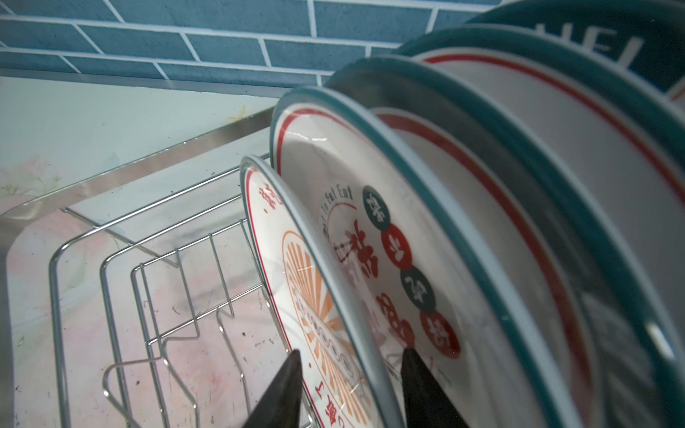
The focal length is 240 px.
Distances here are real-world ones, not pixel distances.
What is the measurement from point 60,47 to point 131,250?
28.1 cm

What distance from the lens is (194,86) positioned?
32.1cm

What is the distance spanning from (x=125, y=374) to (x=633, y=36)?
36.0cm

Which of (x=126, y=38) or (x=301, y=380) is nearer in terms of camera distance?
(x=301, y=380)

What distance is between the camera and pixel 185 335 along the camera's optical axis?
22.4 cm

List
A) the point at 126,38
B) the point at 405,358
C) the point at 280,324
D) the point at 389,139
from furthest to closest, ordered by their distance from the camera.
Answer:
the point at 126,38
the point at 280,324
the point at 405,358
the point at 389,139

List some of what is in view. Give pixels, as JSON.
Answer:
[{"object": "dish rack", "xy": [166, 159]}, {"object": "plates", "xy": [610, 186]}]

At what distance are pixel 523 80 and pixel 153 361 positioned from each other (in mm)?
314

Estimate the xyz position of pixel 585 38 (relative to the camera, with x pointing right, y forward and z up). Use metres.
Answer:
(0.073, 0.074, 0.054)

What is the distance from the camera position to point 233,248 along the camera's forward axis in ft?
0.818

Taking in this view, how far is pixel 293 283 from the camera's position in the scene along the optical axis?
156mm

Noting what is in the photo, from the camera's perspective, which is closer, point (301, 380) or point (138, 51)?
point (301, 380)

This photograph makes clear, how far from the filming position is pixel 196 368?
21.6 centimetres

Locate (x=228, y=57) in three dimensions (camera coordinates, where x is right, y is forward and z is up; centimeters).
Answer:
(-15.1, 30.3, 19.6)

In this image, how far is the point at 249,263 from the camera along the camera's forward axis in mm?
245

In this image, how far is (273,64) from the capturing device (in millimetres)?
309

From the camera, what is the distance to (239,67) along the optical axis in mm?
315

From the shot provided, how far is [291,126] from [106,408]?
0.925 feet
